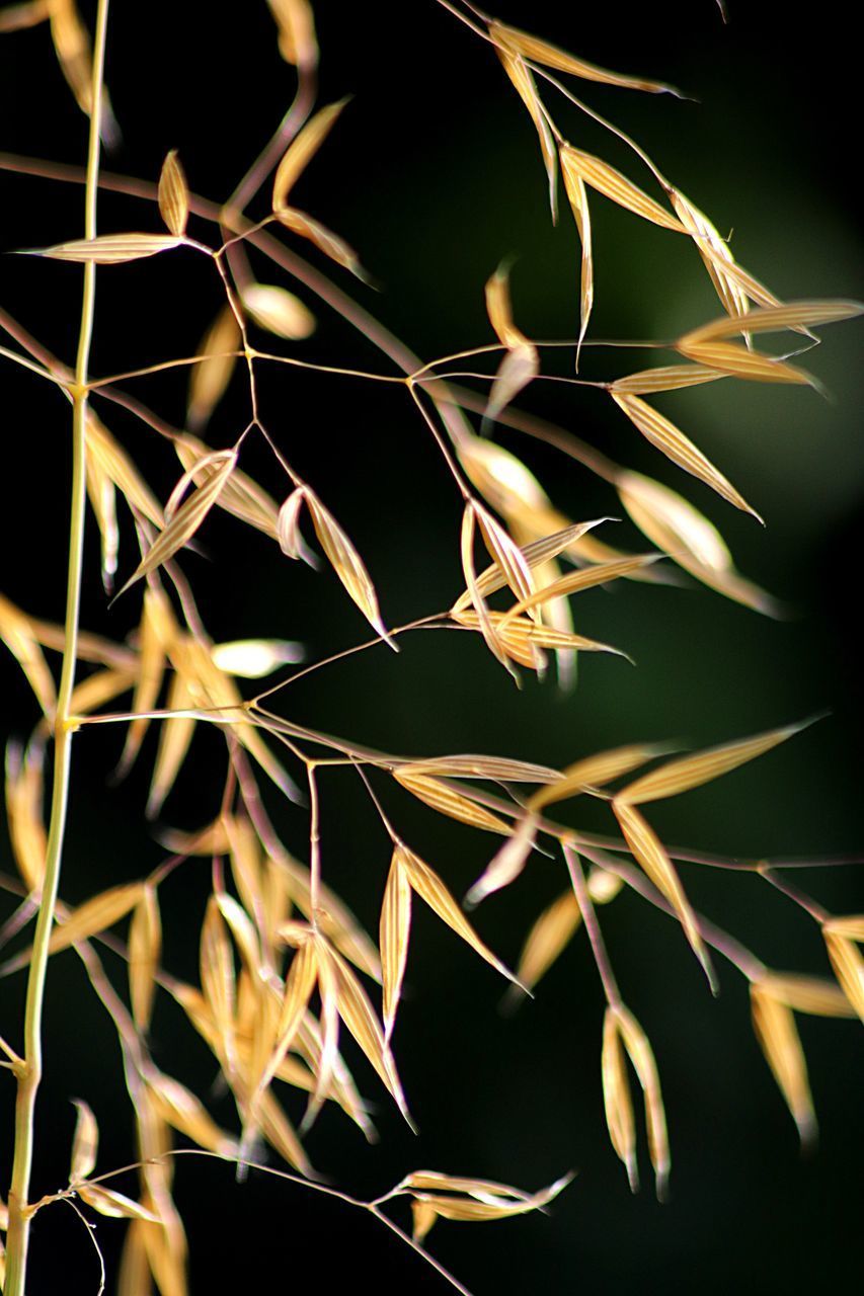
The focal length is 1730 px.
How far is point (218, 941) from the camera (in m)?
0.220
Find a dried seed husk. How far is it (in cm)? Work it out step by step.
Position in the image: (585, 243)
Opposite edges: (564, 152), (577, 373)
Span in the image = sqrt((577 - 564)^2 + (373 - 152)^2) = 221 px
Actual span: about 2.6 cm
Distance = focal length * actual span / span in the image = 1730 * 2.6 / 221 = 20.4 cm
